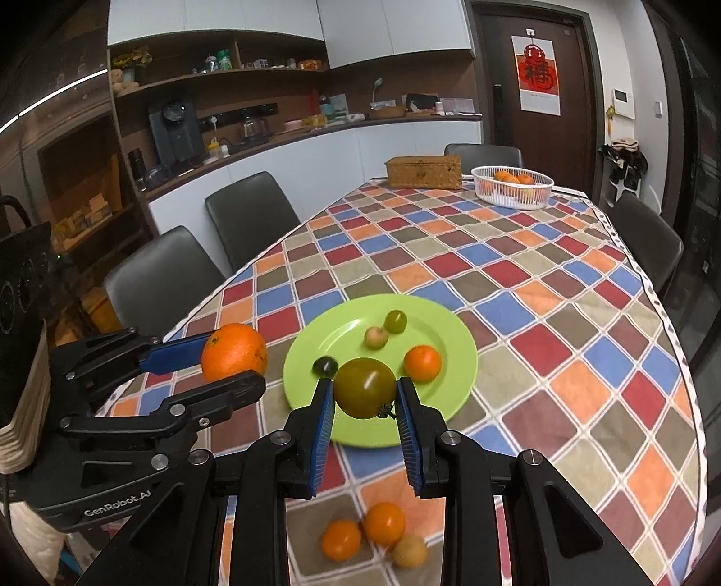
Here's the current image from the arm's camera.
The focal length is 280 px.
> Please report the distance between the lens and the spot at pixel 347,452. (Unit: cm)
24.3 centimeters.
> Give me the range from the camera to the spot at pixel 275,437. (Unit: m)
0.078 meters.
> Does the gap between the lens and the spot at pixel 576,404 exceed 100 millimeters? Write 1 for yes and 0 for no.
1
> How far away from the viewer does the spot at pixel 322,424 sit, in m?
0.090 meters.
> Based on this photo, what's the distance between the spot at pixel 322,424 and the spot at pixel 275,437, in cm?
1.8 centimeters.
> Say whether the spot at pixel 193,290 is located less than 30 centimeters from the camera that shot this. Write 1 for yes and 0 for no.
0
